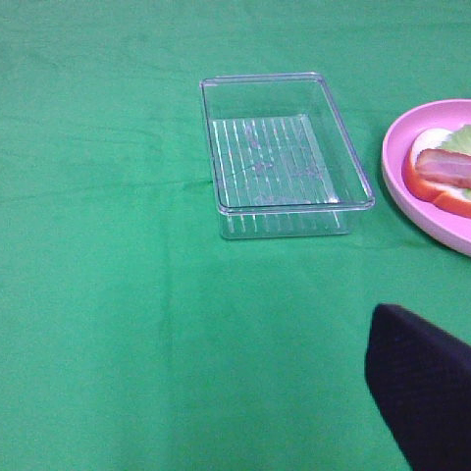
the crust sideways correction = Right: 0.24 m.
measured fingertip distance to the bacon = 0.42 m.
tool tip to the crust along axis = 0.34 m.
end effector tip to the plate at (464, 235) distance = 0.41 m.
